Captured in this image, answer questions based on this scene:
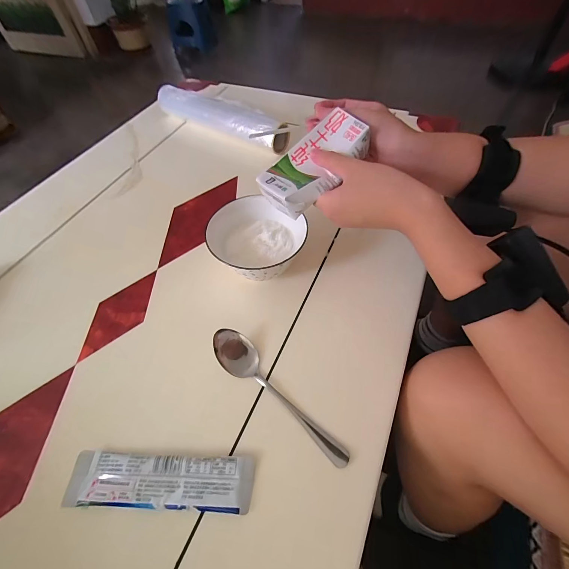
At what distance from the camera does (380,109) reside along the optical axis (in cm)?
31.0

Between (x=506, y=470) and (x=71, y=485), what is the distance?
35.9 centimetres

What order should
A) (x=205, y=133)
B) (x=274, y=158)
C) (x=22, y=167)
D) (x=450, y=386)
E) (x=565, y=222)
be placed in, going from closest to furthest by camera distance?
(x=450, y=386)
(x=565, y=222)
(x=274, y=158)
(x=205, y=133)
(x=22, y=167)

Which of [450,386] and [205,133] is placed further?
[205,133]

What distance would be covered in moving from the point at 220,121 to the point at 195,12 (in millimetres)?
1980

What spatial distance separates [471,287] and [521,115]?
1825 mm

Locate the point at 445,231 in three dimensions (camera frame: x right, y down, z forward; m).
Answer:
(0.135, -0.044, 0.242)

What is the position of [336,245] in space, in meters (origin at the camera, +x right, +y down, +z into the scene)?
(0.069, -0.052, 0.384)

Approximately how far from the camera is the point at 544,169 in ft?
0.946

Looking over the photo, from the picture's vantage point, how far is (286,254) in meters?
0.345

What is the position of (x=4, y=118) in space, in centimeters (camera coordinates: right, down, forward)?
(-139.5, -82.9, 143.3)

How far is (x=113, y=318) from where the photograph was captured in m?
0.347

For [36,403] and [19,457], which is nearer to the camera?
[19,457]

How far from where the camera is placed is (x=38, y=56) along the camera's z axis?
75.14 inches

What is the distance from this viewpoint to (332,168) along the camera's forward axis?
0.288 metres

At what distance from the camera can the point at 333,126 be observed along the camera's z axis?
308 mm

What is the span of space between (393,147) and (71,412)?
41.9 cm

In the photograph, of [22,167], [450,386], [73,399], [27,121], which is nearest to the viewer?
[450,386]

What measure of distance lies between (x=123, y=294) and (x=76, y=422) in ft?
0.487

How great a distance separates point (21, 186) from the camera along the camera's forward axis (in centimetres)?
115.1

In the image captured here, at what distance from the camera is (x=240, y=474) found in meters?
0.247

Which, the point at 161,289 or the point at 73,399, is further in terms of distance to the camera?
the point at 161,289

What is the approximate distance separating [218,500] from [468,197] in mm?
379
